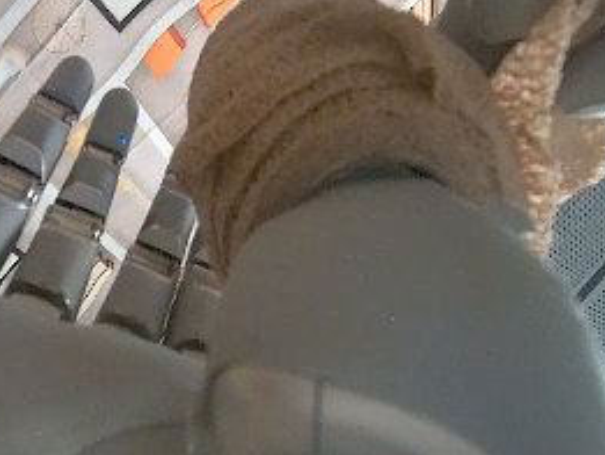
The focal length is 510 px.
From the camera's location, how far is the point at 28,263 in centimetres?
10.4

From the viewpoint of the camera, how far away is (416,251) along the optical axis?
2.71 inches

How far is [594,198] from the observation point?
5.010 feet

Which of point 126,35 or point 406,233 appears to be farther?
point 126,35

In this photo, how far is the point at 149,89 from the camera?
0.673 m

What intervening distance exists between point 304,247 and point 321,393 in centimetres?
1.9

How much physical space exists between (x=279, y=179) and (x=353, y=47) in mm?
23

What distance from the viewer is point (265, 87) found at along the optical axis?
8.8 cm

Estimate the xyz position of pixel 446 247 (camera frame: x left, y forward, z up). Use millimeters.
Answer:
(-16, 70, -2)

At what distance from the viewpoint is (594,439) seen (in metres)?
0.063

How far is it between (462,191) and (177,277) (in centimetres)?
7.2

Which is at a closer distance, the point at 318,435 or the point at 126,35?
the point at 318,435

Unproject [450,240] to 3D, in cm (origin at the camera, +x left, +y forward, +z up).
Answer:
(-1.7, 7.1, -0.1)

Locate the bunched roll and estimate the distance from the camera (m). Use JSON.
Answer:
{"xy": [341, 98], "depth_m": 0.083}

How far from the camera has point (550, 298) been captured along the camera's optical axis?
71 mm

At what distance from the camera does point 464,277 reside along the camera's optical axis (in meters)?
0.068

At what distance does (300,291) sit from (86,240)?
0.239ft
